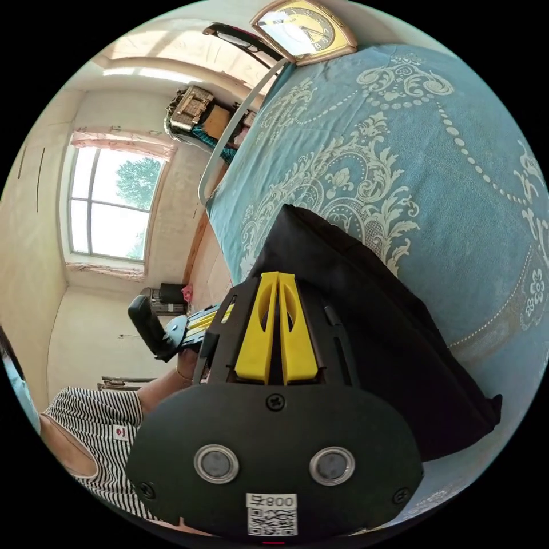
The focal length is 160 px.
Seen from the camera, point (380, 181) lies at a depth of 8.1in.
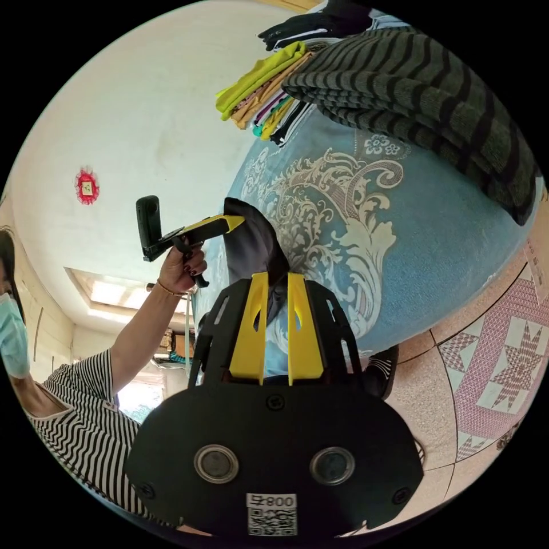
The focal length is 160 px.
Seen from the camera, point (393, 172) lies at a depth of 6.1in.
